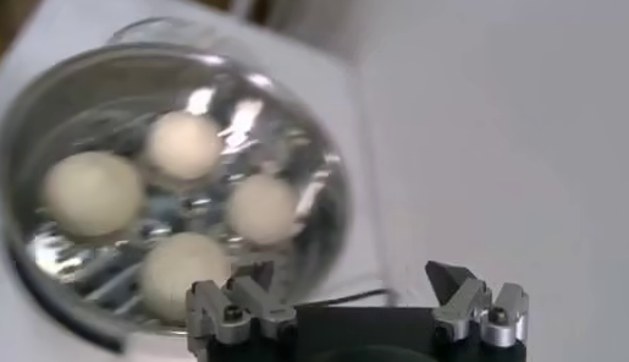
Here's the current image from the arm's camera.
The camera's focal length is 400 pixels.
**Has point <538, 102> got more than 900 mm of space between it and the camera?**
No

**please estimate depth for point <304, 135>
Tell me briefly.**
About 462 mm.

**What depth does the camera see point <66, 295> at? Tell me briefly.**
Close to 300 mm.

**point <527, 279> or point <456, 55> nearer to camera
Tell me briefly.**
Point <527, 279>.

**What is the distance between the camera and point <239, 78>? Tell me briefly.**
That's 461 mm.

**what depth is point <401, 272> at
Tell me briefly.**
I'd estimate 631 mm.

